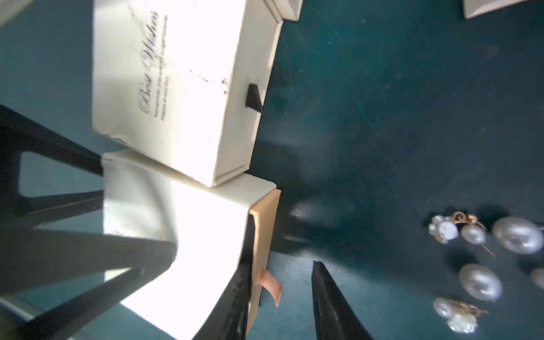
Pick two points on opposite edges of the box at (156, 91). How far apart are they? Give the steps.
Actual size ≈ 8.9 cm
Edges: (92, 91), (265, 93)
Size in the image = √((265 − 92)² + (93 − 91)²) = 173 px
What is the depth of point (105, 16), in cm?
8.9
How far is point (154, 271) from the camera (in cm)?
9.3
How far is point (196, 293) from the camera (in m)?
0.10
